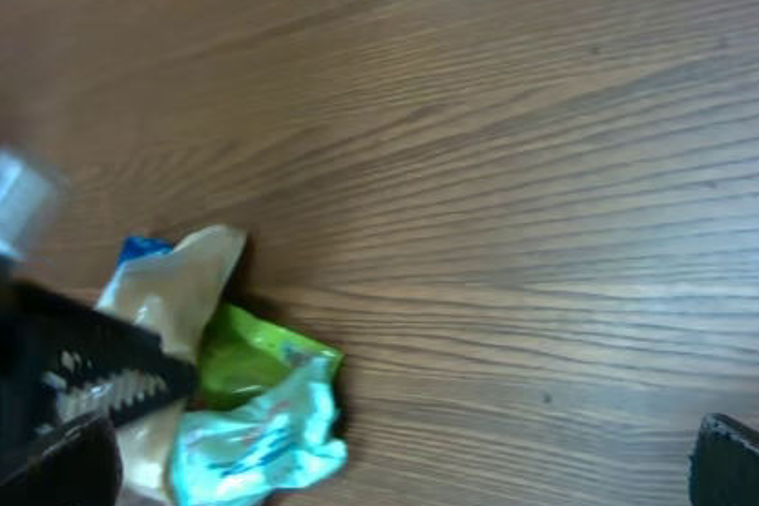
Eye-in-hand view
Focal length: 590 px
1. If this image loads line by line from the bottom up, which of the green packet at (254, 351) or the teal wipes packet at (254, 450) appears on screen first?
the teal wipes packet
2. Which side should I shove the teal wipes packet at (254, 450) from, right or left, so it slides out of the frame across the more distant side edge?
left
